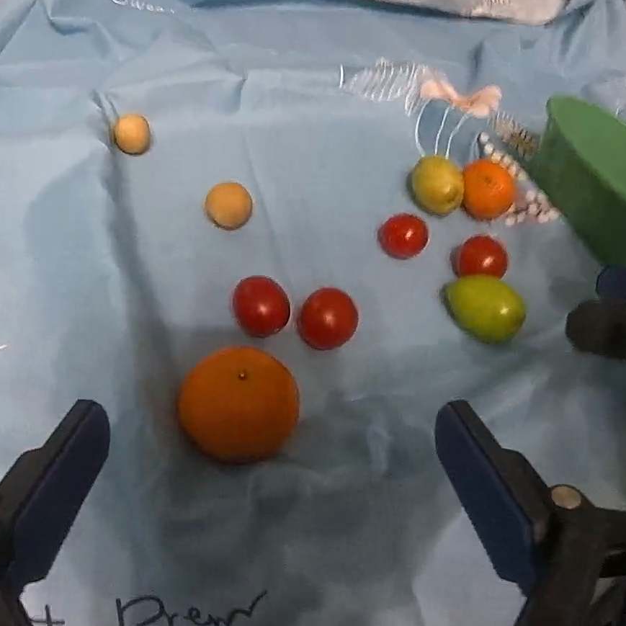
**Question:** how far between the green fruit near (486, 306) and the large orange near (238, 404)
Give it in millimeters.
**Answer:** about 139 millimeters

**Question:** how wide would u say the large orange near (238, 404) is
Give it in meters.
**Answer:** about 0.042 meters

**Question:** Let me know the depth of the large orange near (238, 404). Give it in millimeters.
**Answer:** about 146 millimeters

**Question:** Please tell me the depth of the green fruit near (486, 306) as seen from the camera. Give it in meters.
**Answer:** about 0.209 meters

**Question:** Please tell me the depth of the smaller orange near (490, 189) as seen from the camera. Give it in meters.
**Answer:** about 0.267 meters

